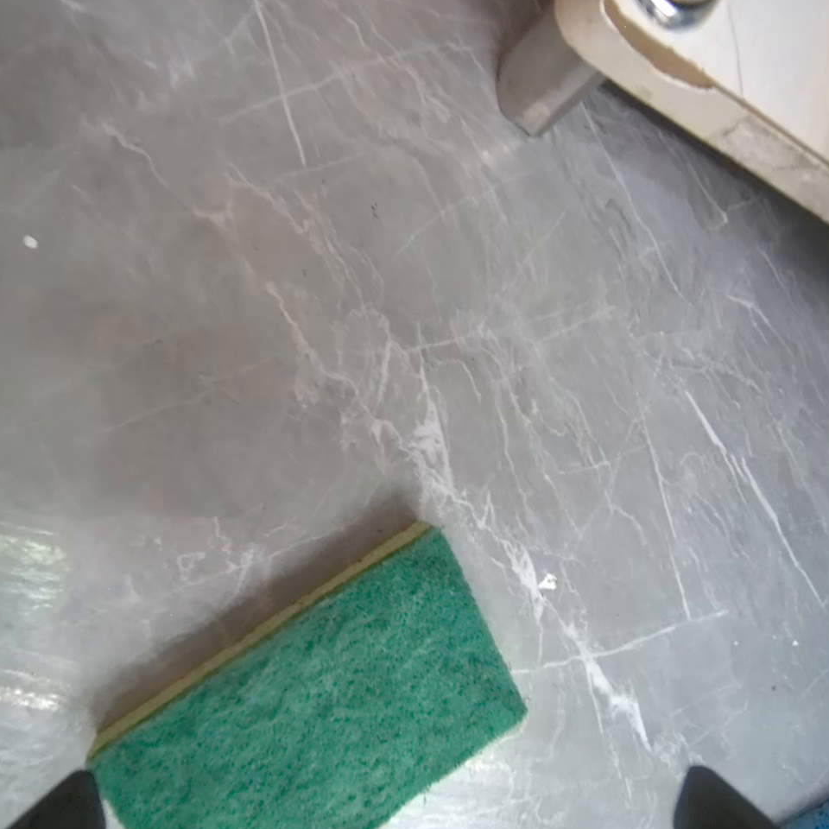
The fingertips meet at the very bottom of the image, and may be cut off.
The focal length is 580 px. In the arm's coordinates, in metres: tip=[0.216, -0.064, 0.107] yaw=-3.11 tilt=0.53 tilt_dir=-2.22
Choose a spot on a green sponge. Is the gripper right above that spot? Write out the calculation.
Green sponge: pixel (308, 735)
Spot straight below the gripper: (301, 645)
Offset right in the picture ≈ 0.001 m
Offset up in the picture ≈ -0.025 m
Picture right, in the arm's axes = (cos(yaw), sin(yaw)) = (cos(-3.11), sin(-3.11)) = (-1.000, -0.032)
Picture up, in the arm's axes = (-sin(yaw), cos(yaw)) = (0.032, -1.000)
Move = offset right × picture right + offset up × picture up = 0.001 × (-1.000, -0.032) + (-0.025) × (0.032, -1.000) = (-0.002, 0.025) m
Target = tip + move = (0.216, -0.064) + (-0.002, 0.025) = (0.214, -0.039) m
Length of the move = √((-0.002)² + 0.025²) = 0.025 m
Lined up (within 0.02 m)? 0.025 ≥ 0.02, so no
